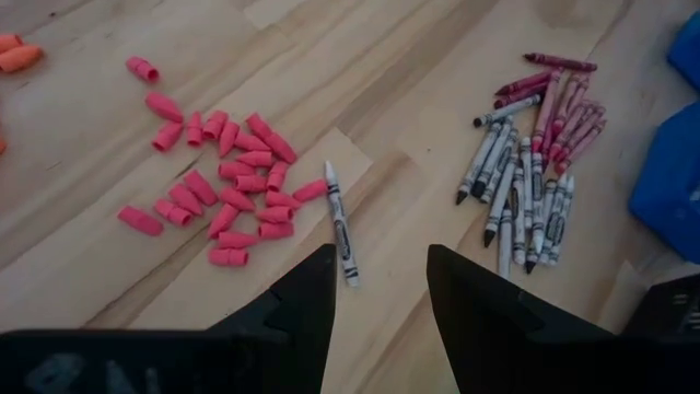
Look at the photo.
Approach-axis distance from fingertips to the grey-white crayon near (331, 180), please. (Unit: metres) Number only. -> 0.155
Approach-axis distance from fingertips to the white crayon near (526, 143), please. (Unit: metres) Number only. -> 0.221
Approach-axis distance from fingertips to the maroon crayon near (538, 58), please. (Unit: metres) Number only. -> 0.286
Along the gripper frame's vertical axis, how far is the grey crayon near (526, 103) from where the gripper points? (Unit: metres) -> 0.028 up
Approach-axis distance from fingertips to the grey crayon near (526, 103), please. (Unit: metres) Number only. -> 0.245
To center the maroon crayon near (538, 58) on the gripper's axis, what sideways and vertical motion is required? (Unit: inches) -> 7.0 right, 2.7 up
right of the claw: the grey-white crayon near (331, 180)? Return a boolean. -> False
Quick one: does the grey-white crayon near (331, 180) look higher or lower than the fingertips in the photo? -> Higher
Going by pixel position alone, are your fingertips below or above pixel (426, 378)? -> Above
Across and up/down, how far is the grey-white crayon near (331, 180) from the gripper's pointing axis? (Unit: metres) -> 0.026 left, 0.020 down
